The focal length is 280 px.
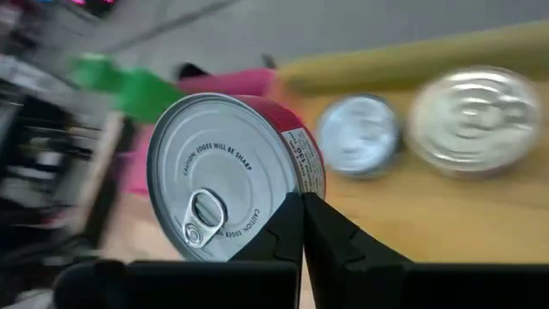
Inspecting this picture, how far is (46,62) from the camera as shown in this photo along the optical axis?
4154 millimetres

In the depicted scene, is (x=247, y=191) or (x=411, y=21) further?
(x=411, y=21)

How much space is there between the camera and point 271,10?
204.8 centimetres

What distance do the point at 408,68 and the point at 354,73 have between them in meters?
0.054

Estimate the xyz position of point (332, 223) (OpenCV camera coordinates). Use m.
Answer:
(0.016, 0.019, 0.077)

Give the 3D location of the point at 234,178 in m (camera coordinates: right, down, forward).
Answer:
(-0.018, 0.010, 0.123)

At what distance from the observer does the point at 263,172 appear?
0.116 m

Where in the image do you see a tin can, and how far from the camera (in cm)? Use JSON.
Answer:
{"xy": [231, 175], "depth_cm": 12.4}

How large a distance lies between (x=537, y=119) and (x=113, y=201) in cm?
67.4

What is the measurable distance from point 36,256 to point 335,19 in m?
1.704

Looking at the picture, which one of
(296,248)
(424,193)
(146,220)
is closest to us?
(296,248)

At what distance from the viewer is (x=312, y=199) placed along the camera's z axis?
9.7 cm

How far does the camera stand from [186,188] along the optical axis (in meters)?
0.137

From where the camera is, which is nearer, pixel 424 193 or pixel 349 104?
pixel 424 193

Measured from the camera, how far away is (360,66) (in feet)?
0.934

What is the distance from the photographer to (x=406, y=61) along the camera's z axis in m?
0.256

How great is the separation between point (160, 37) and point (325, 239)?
3.449 meters

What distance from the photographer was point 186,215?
138 mm
